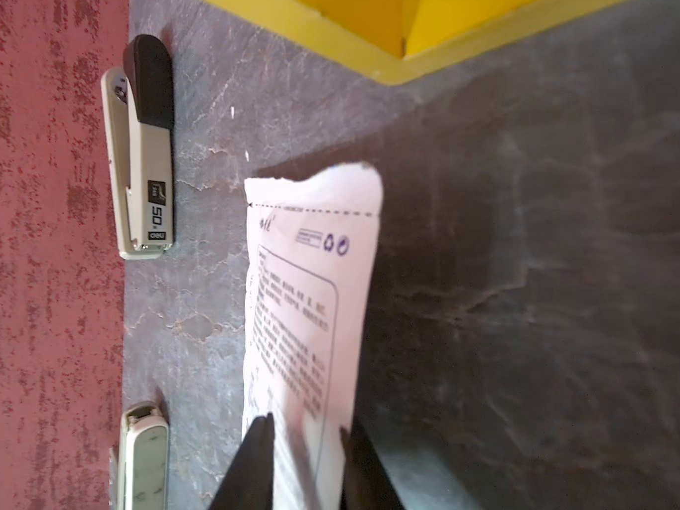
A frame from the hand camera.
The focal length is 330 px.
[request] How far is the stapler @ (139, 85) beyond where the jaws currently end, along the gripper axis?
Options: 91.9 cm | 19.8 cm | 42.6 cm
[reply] 19.8 cm
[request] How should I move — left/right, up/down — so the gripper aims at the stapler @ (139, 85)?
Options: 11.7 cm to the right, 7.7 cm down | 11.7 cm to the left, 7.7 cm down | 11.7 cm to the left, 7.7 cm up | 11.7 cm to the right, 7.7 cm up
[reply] 11.7 cm to the left, 7.7 cm up
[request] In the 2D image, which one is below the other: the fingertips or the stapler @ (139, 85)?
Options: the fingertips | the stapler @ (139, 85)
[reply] the fingertips
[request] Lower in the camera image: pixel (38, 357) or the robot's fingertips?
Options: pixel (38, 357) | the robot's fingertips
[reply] the robot's fingertips
